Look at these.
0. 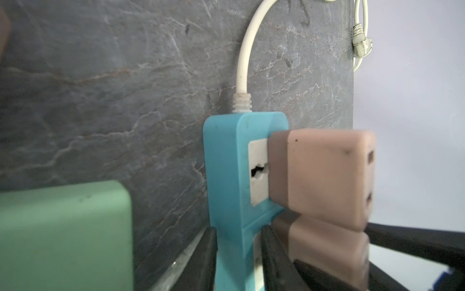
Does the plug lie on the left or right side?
Right

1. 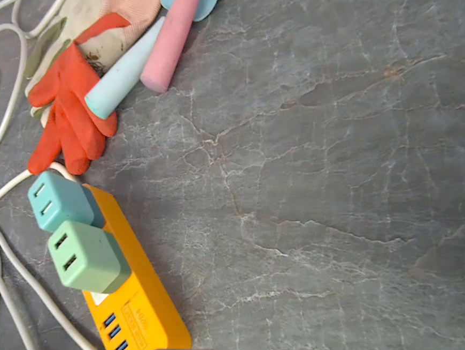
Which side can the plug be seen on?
Left

